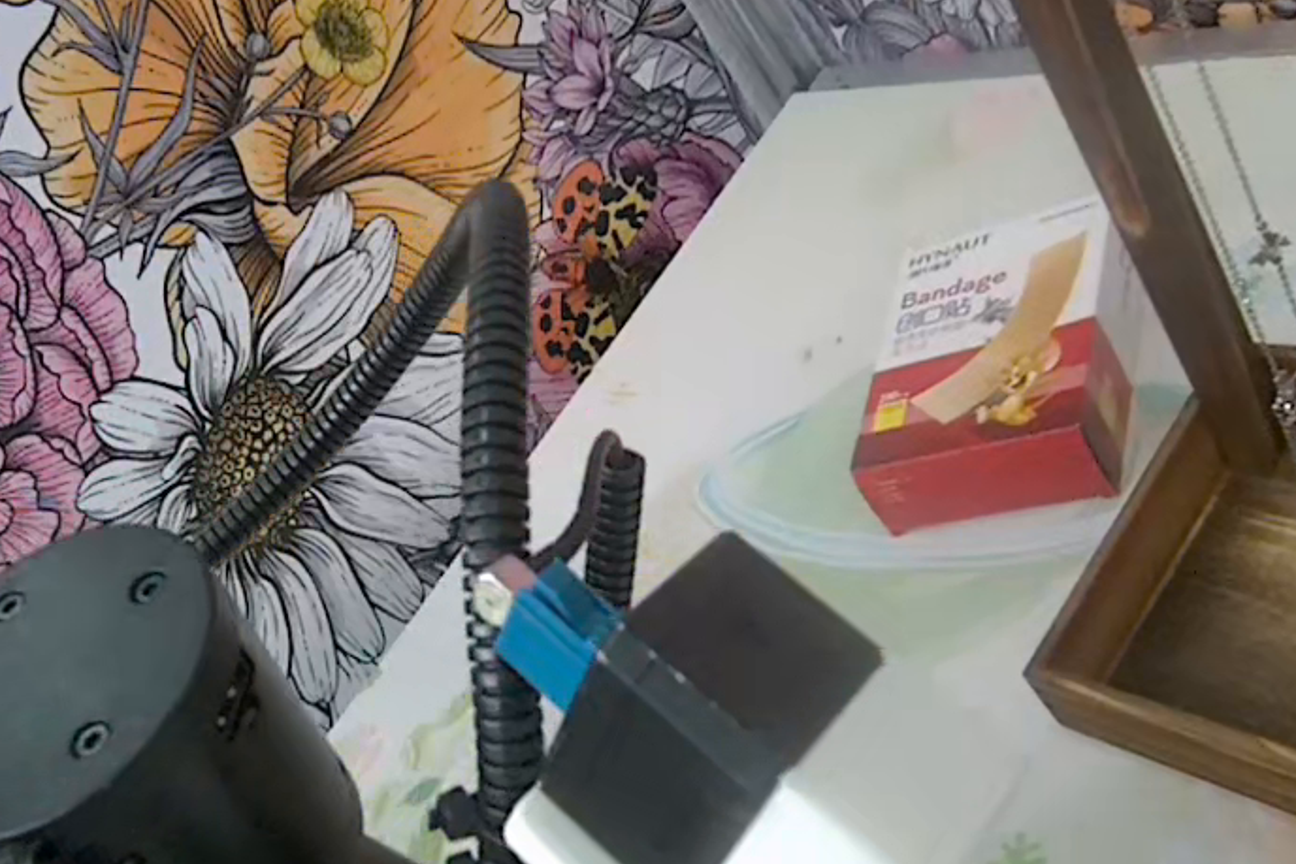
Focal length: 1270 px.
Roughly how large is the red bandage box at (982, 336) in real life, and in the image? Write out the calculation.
Real size: about 13.3 cm
Endpoints: (964, 234), (1014, 510)
Apparent size = sqrt((1014 - 964)^2 + (510 - 234)^2) = 280 px
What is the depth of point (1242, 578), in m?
0.466
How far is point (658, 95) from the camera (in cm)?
90.0
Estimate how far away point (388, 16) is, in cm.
78.9
